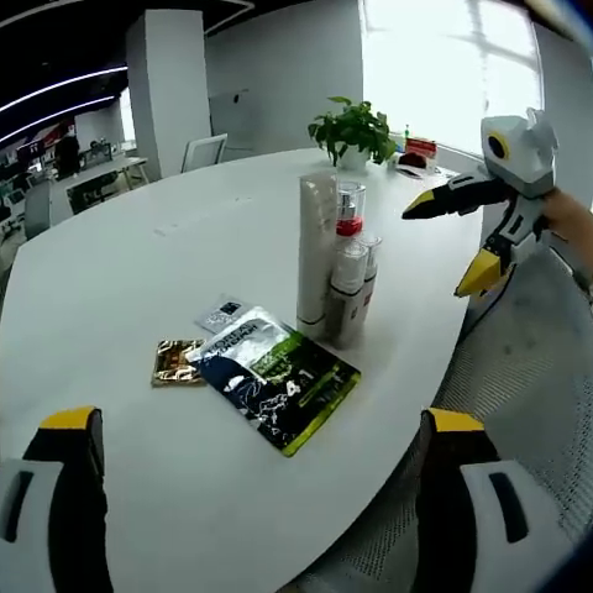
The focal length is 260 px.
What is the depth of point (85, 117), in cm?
346.8
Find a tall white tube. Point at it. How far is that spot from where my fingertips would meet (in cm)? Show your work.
Where the fingertips would meet: at (258, 396), depth ≈ 12.4 cm
Tall white tube: at (319, 185), depth ≈ 19.4 cm
Ahead = object depth − fingertip depth = 19.4 − 12.4 = 7.0 cm
Right of the fingertips ≈ 4.7 cm
Down from the fingertips ≈ -13.9 cm
Total distance = √(ahead² + right² + down²) = √(7.0² + 4.7² + (-13.9)²) = 16.3 cm
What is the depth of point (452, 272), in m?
0.394
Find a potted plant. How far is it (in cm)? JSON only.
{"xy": [353, 135], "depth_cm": 84.9}
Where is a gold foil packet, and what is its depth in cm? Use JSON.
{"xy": [173, 370], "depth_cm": 27.3}
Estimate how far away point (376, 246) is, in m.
0.234
